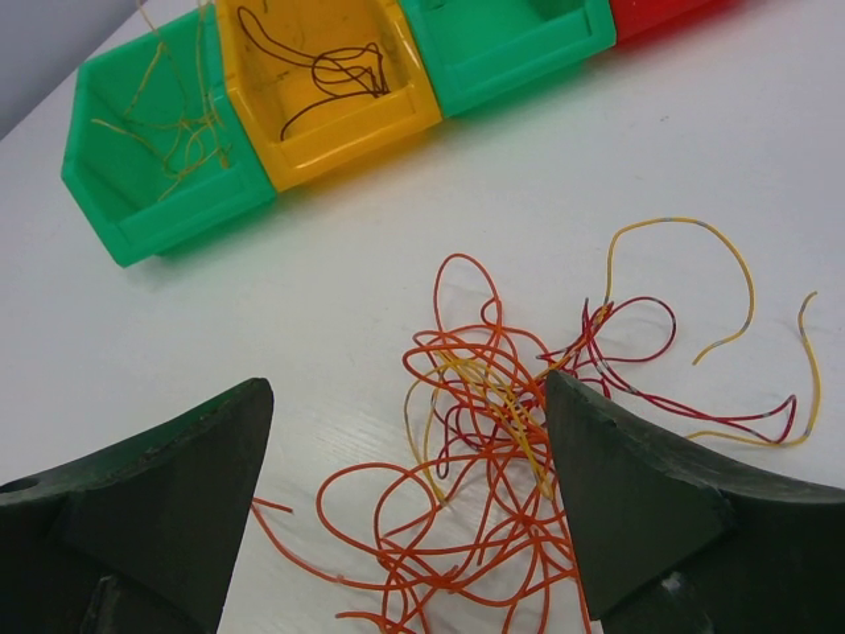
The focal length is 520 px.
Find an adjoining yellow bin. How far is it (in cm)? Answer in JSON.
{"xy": [326, 79], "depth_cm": 43.4}
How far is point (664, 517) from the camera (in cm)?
7.5
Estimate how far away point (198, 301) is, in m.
0.35
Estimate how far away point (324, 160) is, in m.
0.34
